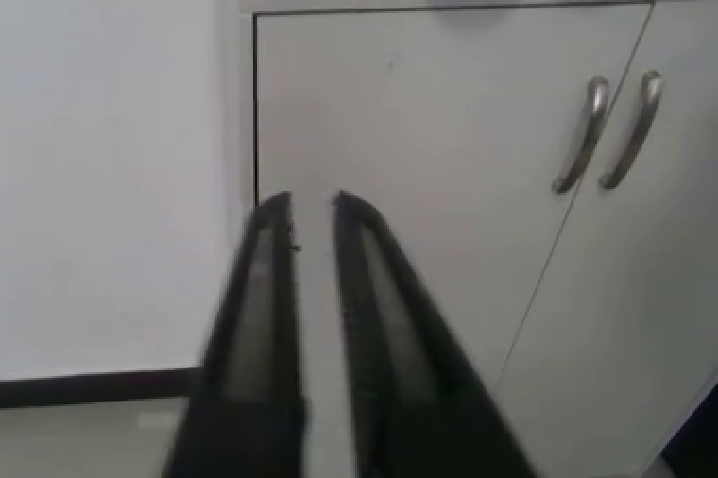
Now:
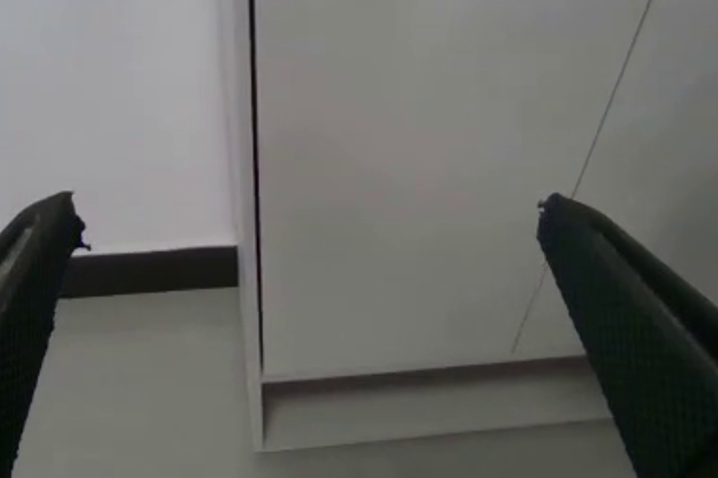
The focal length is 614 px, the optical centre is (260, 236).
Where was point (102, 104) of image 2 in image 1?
[136, 275]
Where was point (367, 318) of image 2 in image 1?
[339, 476]
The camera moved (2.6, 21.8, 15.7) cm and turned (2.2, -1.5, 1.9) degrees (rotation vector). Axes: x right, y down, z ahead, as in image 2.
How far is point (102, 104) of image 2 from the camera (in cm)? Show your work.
Match in image 1: (136, 275)
Lens distortion: small
Corrected for the turn = (136, 275) rotated by (-2.2, 1.5, -1.9) degrees = (154, 302)
Parallax in y = 302 - 104 = 198 px
Pixels from centre = 302 - 236 = 66 px
Depth = (focal length × move down - pixels from centre × move ahead) / parallax = (614 × 21.8 - 66 × 15.7) / 198 = (13385.2 - 1036.2) / 198 = 12349 / 198 = 62.4 cm
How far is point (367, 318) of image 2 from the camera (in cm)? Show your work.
Match in image 1: (339, 476)
Lens distortion: small
Corrected for the turn = (339, 476) rotated by (-2.2, 1.5, -1.9) degrees = (365, 502)
Parallax in y = 502 - 318 = 184 px
Pixels from centre = 502 - 236 = 266 px
Depth = (focal length × move down - pixels from centre × move ahead) / parallax = (614 × 21.8 - 266 × 15.7) / 184 = (13385.2 - 4176.2) / 184 = 9209 / 184 = 50.0 cm
